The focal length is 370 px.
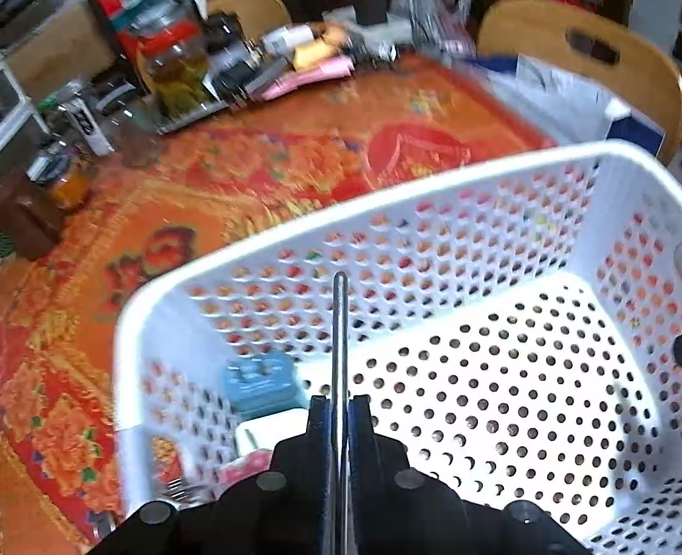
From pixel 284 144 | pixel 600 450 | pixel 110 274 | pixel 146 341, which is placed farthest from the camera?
pixel 284 144

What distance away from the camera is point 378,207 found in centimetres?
17.5

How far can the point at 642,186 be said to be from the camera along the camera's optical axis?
0.563 feet

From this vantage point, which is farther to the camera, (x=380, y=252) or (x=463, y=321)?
(x=463, y=321)

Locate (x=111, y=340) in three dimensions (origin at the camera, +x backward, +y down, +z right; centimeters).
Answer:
(-31.5, 5.8, -22.6)

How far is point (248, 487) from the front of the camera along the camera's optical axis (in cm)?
6.9

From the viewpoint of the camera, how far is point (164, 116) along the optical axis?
0.50 meters

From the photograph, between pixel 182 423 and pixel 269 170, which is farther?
pixel 269 170

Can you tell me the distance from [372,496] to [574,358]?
223 millimetres

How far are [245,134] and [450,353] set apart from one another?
1.267ft

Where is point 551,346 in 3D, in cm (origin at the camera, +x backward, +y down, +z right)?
(-23.2, 4.6, 15.0)

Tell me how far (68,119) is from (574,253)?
26.64 inches

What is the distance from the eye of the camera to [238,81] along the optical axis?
0.47 m

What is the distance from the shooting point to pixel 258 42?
51.2 centimetres

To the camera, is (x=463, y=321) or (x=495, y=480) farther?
(x=463, y=321)

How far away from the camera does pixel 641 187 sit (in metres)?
0.17

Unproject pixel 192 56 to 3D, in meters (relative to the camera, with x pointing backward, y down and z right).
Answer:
(-0.451, -0.331, -0.214)

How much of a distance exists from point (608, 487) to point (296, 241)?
0.25 m

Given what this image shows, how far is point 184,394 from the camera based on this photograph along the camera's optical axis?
178 millimetres

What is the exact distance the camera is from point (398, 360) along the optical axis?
248 mm

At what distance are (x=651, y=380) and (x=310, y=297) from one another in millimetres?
252

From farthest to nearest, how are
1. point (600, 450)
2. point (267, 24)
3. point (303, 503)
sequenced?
point (267, 24)
point (600, 450)
point (303, 503)

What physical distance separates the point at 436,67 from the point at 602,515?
59.4 cm
